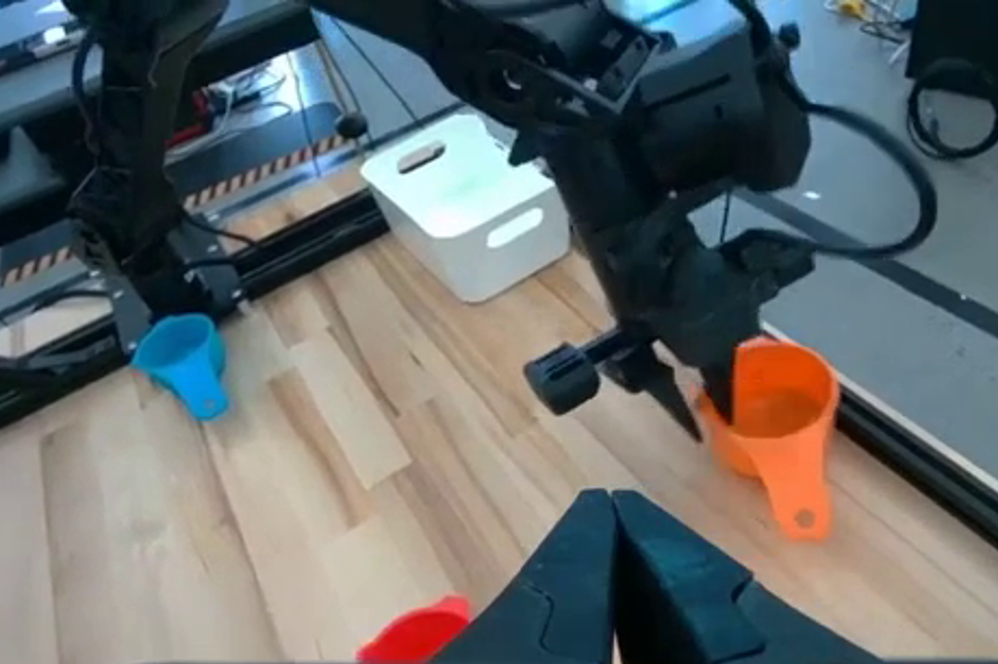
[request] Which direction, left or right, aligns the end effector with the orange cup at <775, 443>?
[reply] Right.
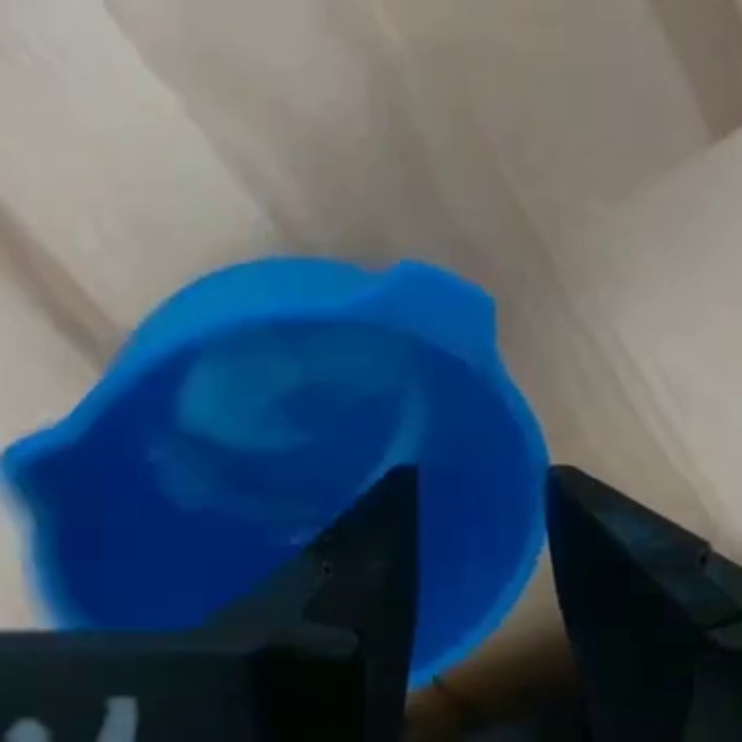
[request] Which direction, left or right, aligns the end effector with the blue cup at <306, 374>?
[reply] Left.
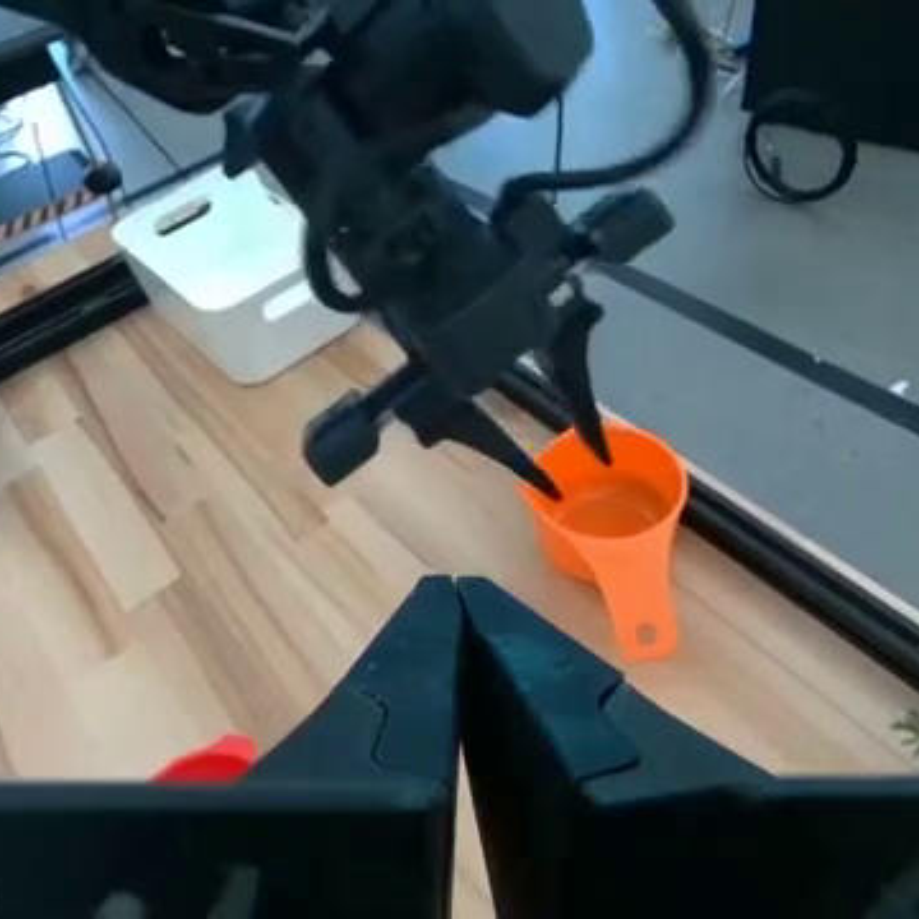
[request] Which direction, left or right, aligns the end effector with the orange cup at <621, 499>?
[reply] Right.
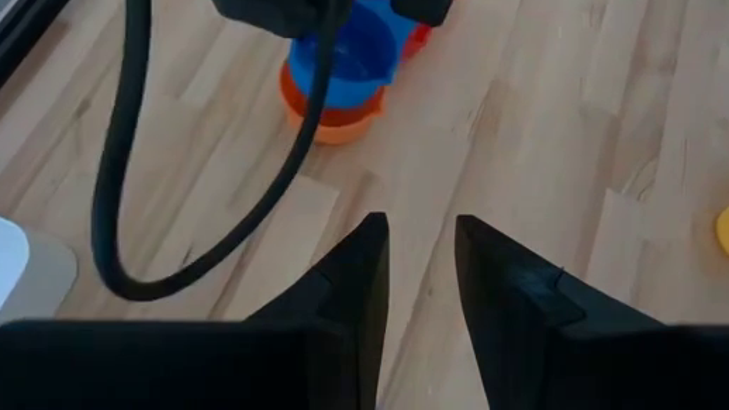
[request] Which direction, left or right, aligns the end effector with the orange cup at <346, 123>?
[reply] Left.
